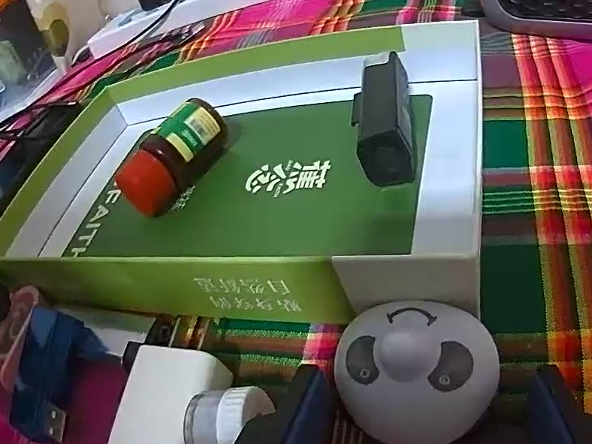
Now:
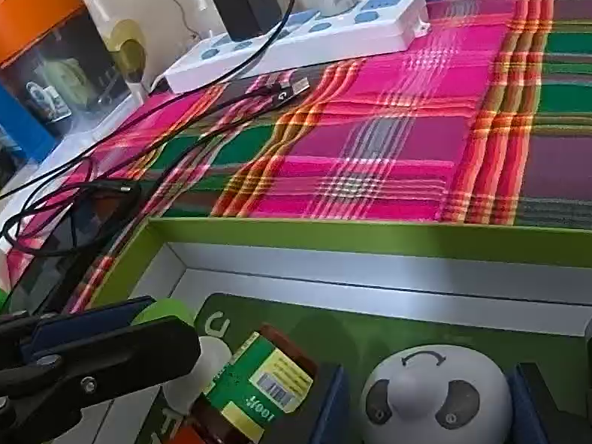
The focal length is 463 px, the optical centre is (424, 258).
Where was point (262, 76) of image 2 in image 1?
[166, 32]
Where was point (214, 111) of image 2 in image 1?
[132, 55]
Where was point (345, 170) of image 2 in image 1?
hidden
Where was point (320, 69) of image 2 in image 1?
[211, 19]
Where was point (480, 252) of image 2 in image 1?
[303, 52]
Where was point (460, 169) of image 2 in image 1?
hidden
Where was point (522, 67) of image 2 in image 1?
out of view
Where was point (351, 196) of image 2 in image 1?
hidden
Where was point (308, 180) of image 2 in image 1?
hidden
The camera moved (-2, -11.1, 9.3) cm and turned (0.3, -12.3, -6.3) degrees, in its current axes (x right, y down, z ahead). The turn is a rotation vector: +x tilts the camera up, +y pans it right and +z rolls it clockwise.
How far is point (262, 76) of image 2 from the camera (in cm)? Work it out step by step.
Match in image 1: (166, 32)
Lens distortion: too large to triangulate
Depth by eye ≈ 34.6 cm
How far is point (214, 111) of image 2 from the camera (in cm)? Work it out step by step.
Match in image 1: (132, 55)
Lens distortion: too large to triangulate
Depth by eye ≈ 32.6 cm
